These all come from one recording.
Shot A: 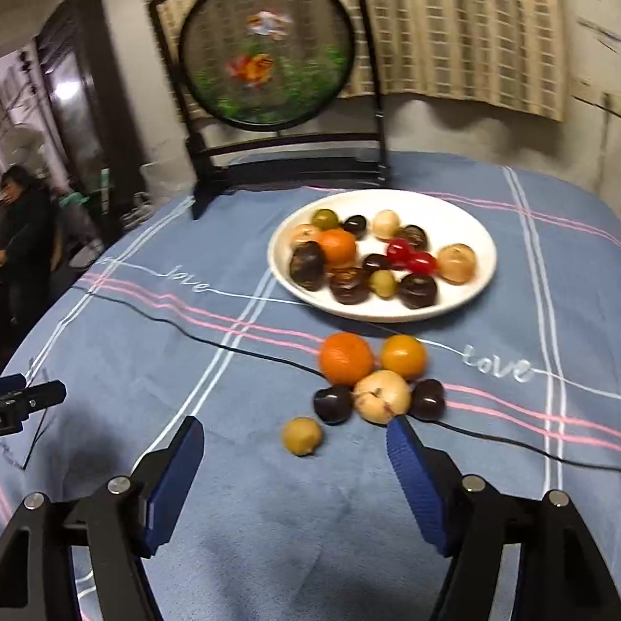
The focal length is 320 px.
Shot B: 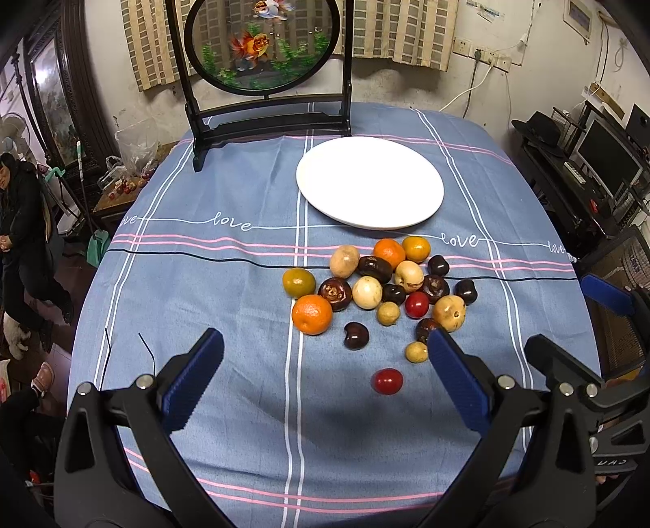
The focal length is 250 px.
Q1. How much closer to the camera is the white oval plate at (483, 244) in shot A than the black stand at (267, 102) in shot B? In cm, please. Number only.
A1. 14.5

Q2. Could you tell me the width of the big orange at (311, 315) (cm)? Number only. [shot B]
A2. 4.6

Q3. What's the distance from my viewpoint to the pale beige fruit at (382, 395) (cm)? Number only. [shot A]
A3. 21.9

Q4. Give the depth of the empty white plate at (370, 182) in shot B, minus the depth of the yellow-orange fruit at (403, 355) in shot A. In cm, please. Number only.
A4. 19.7

